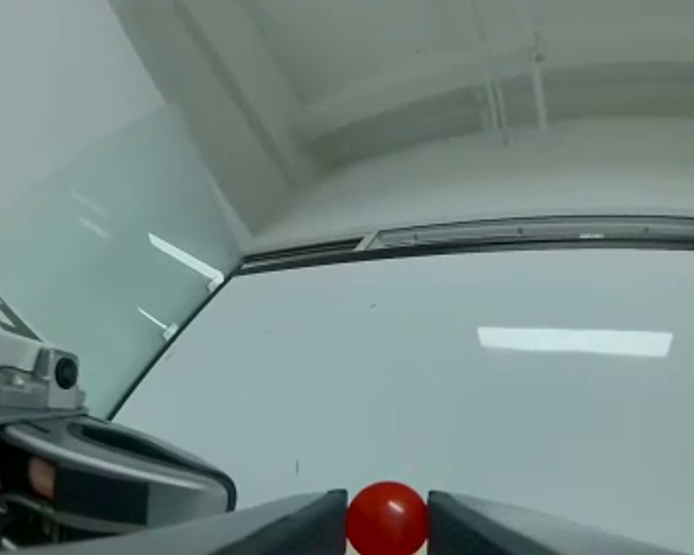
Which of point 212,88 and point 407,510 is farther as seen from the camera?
point 212,88

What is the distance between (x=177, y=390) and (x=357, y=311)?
0.879 feet

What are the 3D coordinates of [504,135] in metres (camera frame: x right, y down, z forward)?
(0.842, -0.819, 1.581)

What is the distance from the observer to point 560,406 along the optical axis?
14.5 centimetres

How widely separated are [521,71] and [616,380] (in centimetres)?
176.3

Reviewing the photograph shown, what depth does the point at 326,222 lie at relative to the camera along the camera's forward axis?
1.562 meters

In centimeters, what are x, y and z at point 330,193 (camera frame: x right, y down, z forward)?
(-10.6, -52.4, 197.5)

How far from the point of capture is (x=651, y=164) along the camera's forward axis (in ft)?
2.784

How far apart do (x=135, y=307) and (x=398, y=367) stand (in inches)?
57.83

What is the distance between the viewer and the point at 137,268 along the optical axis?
51.25 inches

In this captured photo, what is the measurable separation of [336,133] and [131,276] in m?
1.610

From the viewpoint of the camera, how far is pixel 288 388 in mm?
273

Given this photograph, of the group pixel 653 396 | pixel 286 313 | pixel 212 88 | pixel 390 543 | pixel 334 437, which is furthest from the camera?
pixel 212 88

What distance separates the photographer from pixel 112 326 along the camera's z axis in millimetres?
1220

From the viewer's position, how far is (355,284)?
357 mm

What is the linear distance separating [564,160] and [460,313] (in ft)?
4.185

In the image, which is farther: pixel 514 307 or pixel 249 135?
pixel 249 135

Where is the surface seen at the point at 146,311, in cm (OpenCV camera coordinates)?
(-93.7, 12.8, 135.0)

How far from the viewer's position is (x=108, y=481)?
95mm

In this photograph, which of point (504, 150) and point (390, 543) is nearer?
point (390, 543)

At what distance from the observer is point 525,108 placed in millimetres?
1484

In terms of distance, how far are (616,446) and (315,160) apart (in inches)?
102.58

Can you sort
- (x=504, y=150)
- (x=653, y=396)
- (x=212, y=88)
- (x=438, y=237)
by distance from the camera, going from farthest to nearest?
1. (x=212, y=88)
2. (x=504, y=150)
3. (x=438, y=237)
4. (x=653, y=396)
